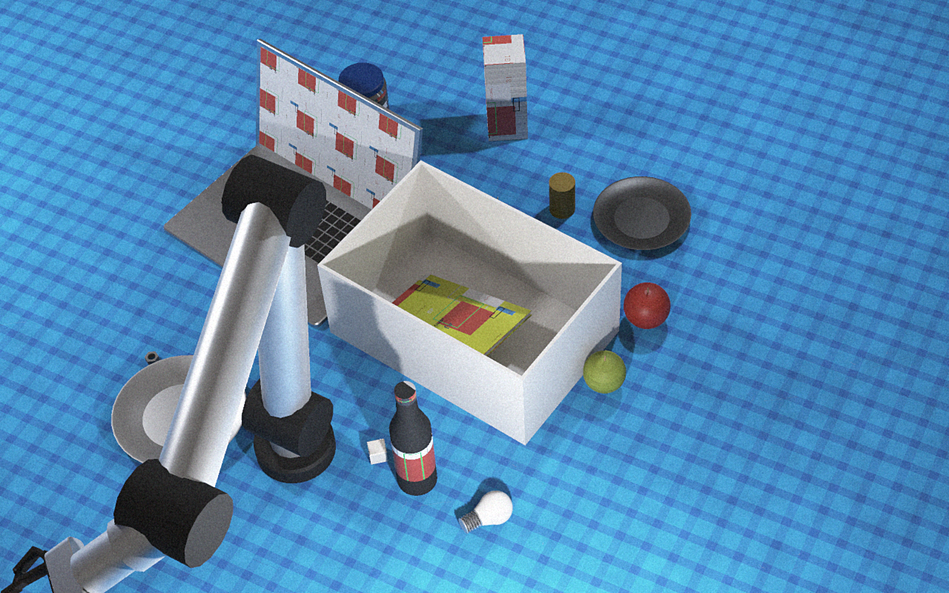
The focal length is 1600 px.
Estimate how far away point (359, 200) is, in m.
2.70
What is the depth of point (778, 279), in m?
2.58
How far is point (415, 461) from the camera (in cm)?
229.1
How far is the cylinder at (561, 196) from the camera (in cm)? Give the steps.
Actual size ≈ 7.8 cm
Opposite edges: (561, 172), (561, 218)
Size in the image = 218 - 172 = 46 px
Distance = focal length × actual size / size in the image = 1600 × 7.8 / 46 = 271.3 cm
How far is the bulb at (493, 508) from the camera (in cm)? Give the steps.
Actual size ≈ 7.8 cm
Opposite edges: (468, 532), (508, 496)
Size in the image = √((508 - 468)² + (532 - 496)²) = 54 px
Distance = focal length × actual size / size in the image = 1600 × 7.8 / 54 = 231.1 cm
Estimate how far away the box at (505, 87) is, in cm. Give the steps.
Actual size ≈ 6.8 cm
Opposite edges: (486, 88), (526, 86)
Size in the image = √((526 - 486)² + (88 - 86)²) = 40 px
Distance = focal length × actual size / size in the image = 1600 × 6.8 / 40 = 272.0 cm
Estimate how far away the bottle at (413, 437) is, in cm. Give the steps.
Actual size ≈ 5.8 cm
Opposite edges: (391, 441), (431, 435)
Size in the image = √((431 - 391)² + (441 - 435)²) = 40 px
Distance = focal length × actual size / size in the image = 1600 × 5.8 / 40 = 232.0 cm
